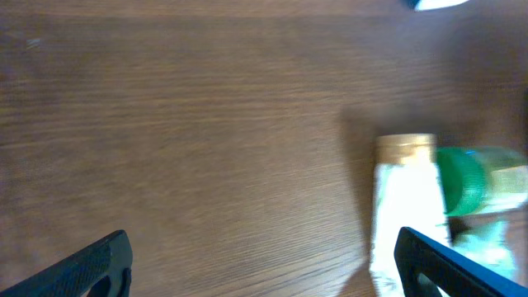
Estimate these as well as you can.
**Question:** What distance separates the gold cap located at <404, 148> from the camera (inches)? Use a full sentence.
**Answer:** The camera is separated from the gold cap located at <404, 148> by 9.6 inches.

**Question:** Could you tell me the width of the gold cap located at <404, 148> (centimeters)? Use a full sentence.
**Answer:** The real-world width of the gold cap located at <404, 148> is close to 2.7 centimeters.

